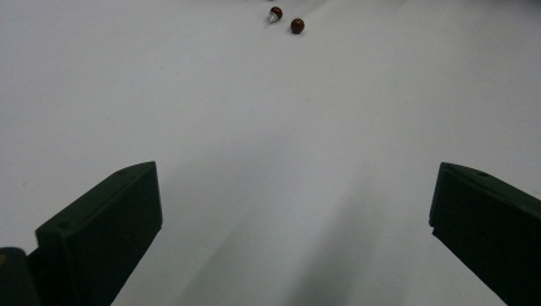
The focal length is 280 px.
For this image, determine the depth of pixel [258, 232]. (Unit: centimeters)

13.5 cm

Quick one: depth of pixel [73, 179]? (Unit: centimeters)

14.4 cm

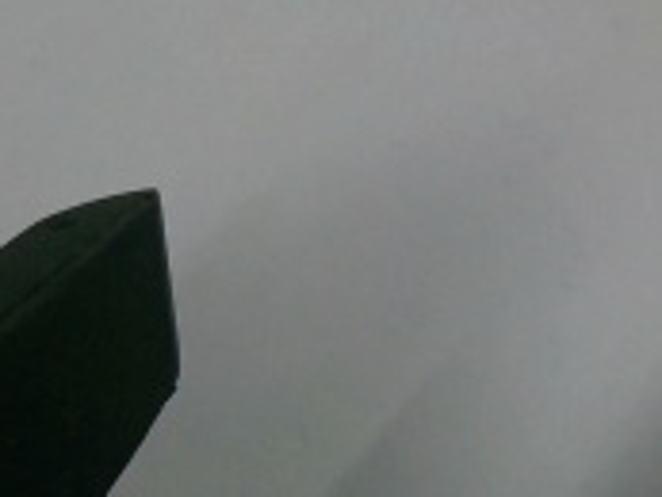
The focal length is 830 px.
For this image, determine the depth of pixel [621, 265]. (Unit: centimeters)

14.8 cm

Quick one: depth of pixel [250, 384]? (Unit: centimeters)

14.5 cm

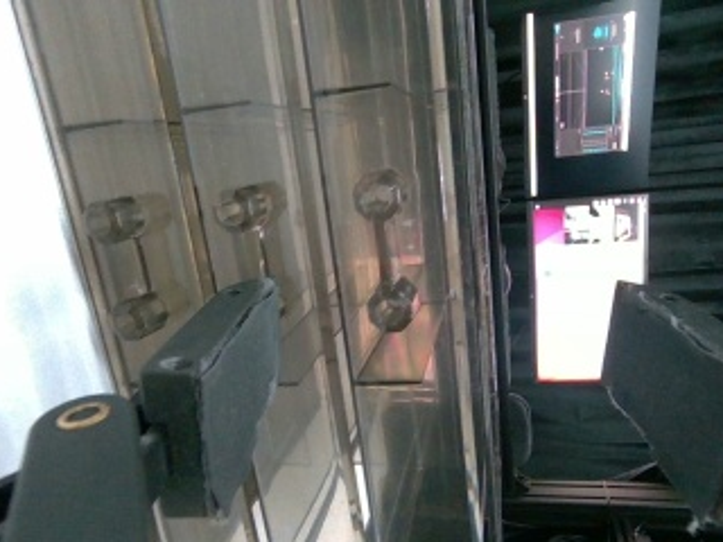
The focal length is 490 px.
For this image, determine the depth of pixel [656, 414]. (Unit: centimeters)

7.7 cm

Quick one: depth of pixel [35, 199]? (Unit: centimeters)

12.5 cm

